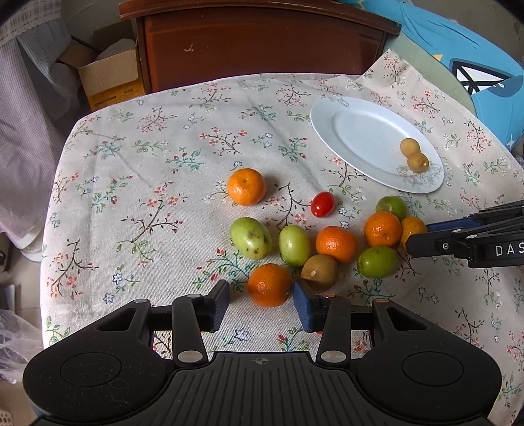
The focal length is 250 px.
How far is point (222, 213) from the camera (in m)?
0.209
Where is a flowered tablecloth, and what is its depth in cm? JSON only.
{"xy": [164, 157], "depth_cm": 24.3}
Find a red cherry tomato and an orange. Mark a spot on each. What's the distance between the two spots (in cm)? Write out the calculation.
Red cherry tomato: pixel (323, 204), depth: about 20.8 cm
Orange: pixel (269, 284), depth: about 15.1 cm
Gap in the image plane: about 7.4 cm
Depth gap = 20.8 - 15.1 = 5.7 cm
Distance = sqrt(gap in the image plane^2 + depth gap^2) = sqrt(7.4^2 + 5.7^2) = 9.3 cm
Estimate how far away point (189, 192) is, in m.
0.219
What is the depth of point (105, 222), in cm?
18.8
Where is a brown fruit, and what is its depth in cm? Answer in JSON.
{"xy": [320, 271], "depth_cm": 16.0}
